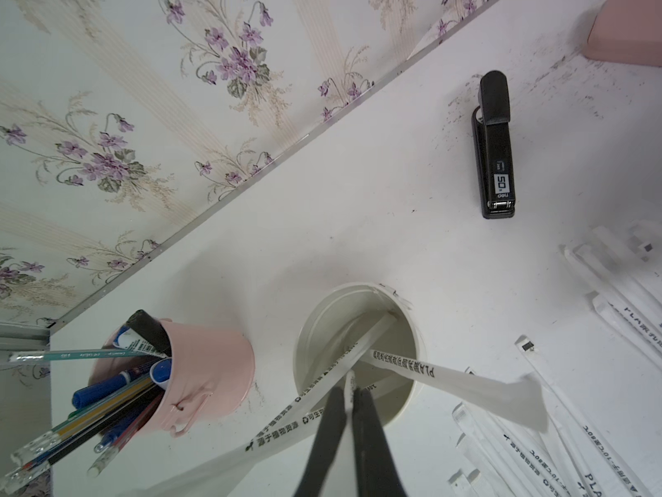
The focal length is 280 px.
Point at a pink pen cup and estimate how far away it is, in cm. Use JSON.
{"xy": [215, 370], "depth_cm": 27.5}
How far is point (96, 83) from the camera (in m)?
0.302
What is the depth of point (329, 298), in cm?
22.2
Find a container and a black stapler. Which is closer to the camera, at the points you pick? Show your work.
Container: pixel (310, 327), depth ≈ 22.1 cm
Black stapler: pixel (495, 146), depth ≈ 29.7 cm
Comparison: 22.1 < 29.7
Closer to the camera: container
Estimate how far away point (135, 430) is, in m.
0.216
